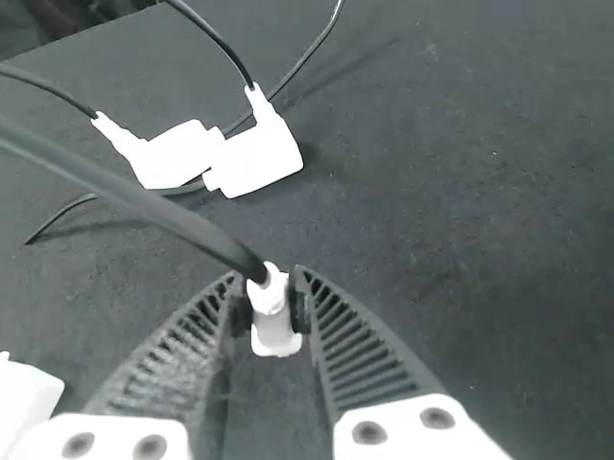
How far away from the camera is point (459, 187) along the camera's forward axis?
0.218 m

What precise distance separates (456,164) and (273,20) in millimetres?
180

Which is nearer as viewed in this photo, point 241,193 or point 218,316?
point 218,316

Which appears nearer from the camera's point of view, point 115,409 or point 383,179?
point 115,409

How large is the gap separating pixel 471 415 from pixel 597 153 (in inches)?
5.44

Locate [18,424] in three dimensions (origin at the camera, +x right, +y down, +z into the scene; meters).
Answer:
(-0.125, 0.089, 0.192)

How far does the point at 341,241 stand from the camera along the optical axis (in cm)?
21.9

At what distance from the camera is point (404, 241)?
0.211 meters

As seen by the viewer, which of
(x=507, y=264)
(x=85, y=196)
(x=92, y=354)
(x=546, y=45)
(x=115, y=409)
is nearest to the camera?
(x=115, y=409)

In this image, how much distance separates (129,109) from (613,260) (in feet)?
0.975

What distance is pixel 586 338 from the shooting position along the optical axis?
173 mm

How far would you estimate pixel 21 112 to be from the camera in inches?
13.31

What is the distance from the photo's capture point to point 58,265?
0.254 metres

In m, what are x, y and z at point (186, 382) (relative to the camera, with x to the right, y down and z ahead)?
(-0.023, 0.032, 0.086)

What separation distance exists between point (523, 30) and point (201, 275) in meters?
0.234

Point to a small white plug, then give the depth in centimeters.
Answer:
[271,322], 12.3 centimeters

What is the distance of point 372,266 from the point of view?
0.209 m

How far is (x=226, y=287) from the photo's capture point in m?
0.118
